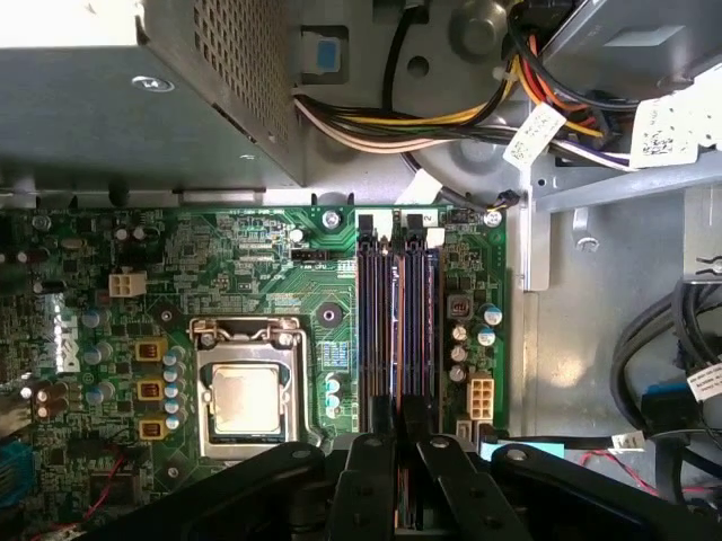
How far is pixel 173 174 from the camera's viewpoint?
0.163 meters

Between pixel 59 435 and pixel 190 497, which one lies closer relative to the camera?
pixel 190 497

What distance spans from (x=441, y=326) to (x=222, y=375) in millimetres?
101

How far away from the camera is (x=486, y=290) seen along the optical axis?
0.202 meters

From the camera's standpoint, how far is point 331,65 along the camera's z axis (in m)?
0.205

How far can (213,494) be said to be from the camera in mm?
87

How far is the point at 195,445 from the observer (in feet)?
0.682

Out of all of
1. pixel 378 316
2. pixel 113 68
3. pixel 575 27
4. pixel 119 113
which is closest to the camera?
pixel 113 68

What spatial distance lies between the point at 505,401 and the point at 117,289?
0.617 ft

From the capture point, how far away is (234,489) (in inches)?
3.50

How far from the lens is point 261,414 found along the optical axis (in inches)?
8.00

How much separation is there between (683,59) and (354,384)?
0.180 m

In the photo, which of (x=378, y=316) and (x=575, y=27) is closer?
(x=575, y=27)

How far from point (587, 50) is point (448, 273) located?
0.099 metres

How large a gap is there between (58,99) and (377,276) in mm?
119

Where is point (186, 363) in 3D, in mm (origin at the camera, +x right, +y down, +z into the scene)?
(-80, 41, 204)

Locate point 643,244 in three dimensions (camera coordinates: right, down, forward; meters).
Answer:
(0.139, -0.015, 0.217)

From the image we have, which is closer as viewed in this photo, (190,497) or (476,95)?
(190,497)

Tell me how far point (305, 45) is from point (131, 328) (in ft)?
0.503

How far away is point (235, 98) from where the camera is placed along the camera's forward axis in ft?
0.327

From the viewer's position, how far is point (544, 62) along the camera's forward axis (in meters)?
0.158

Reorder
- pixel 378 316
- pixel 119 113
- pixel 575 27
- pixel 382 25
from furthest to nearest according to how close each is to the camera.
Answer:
1. pixel 382 25
2. pixel 378 316
3. pixel 575 27
4. pixel 119 113

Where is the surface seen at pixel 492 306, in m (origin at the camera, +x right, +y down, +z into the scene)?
(0.057, 0.013, 0.196)
